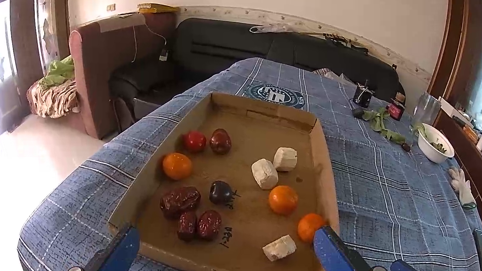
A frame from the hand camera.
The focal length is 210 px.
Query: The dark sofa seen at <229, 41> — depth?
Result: 131.7 cm
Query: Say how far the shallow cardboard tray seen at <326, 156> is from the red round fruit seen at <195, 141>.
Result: 18.0 cm
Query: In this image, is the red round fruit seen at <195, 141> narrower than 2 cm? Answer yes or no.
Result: No
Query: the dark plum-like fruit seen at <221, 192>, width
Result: 2.5 cm
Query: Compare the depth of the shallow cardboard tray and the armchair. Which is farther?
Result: The armchair
